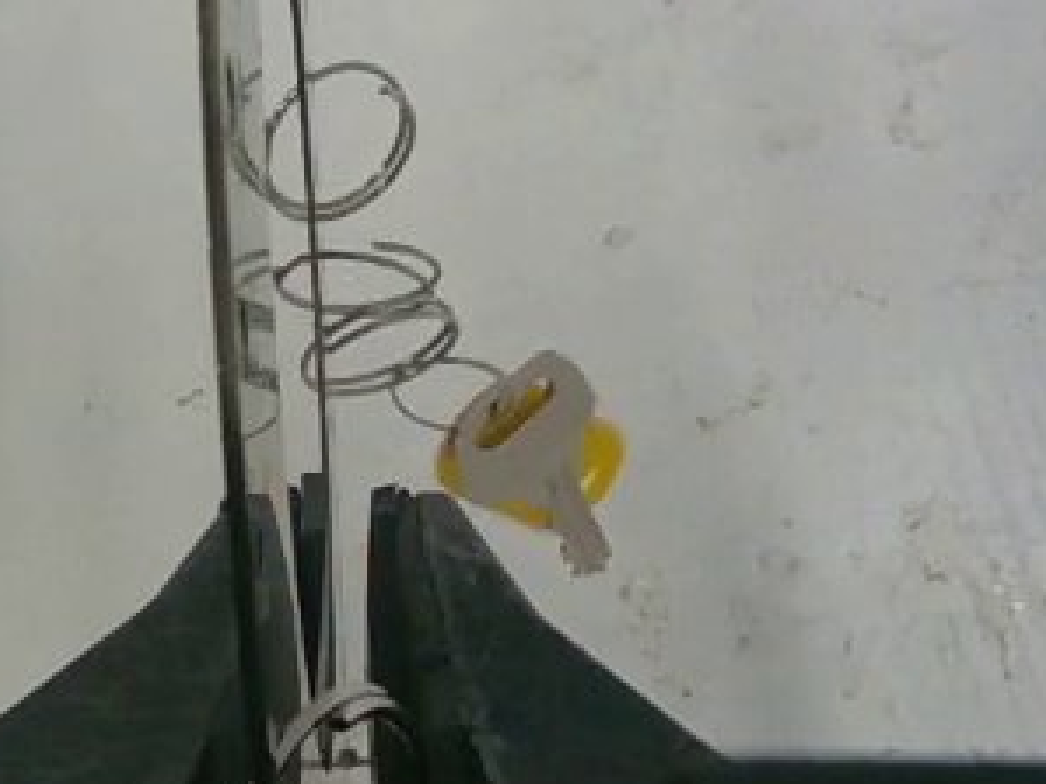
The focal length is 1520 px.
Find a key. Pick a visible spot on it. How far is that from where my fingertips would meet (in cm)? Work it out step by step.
Where the fingertips would meet: pixel (346, 517), depth ≈ 14.9 cm
Key: pixel (516, 435), depth ≈ 38.0 cm
Ahead = object depth - fingertip depth = 38.0 - 14.9 = 23.1 cm
Right of the fingertips ≈ 3.8 cm
Down from the fingertips ≈ 0.8 cm
Total distance = sqrt(ahead^2 + right^2 + down^2) = sqrt(23.1^2 + 3.8^2 + 0.8^2) = 23.4 cm
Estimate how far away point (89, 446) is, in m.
0.449
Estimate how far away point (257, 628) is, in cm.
10.2
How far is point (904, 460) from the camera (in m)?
0.334
